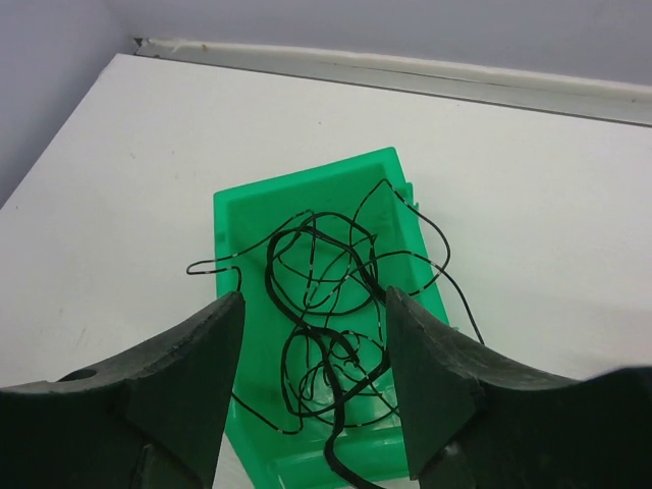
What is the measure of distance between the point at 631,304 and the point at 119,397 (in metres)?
0.294

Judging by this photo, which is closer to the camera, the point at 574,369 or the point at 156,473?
the point at 156,473

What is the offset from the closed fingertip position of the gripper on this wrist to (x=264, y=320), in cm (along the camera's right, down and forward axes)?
(-3.7, 2.9, 12.0)

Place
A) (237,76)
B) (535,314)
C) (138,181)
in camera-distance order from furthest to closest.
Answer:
(237,76) > (138,181) > (535,314)

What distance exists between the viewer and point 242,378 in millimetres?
214

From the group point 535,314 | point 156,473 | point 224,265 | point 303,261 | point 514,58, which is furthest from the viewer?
point 514,58

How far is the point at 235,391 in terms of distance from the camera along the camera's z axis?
201mm

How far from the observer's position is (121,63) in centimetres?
47.8

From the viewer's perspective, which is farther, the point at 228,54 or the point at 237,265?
the point at 228,54

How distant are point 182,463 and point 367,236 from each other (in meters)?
0.212

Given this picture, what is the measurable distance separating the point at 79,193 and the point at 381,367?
347 mm

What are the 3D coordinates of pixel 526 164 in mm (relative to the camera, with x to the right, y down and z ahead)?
(153, -64, 309)

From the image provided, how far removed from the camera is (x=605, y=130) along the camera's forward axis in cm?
30.6

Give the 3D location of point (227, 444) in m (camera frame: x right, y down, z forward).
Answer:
(-0.067, 0.132, 0.268)

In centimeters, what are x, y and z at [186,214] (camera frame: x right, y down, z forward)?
(-12.5, -2.9, 35.8)

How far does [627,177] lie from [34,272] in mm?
500

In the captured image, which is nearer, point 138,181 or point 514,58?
point 514,58

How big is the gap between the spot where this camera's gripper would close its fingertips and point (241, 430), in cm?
9.6

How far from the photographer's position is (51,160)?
43.1cm

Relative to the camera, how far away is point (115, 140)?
42.1 centimetres

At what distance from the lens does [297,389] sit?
0.265 meters

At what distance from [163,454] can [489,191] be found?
288 millimetres

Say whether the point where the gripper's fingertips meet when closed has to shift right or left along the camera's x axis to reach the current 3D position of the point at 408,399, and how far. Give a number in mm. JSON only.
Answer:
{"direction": "right", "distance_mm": 28}

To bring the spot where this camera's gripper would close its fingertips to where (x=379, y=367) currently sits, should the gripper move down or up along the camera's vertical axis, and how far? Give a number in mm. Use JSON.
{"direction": "down", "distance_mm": 51}

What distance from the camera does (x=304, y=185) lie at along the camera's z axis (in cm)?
24.8

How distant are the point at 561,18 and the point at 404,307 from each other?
0.307 metres

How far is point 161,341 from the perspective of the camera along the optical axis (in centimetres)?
9.4
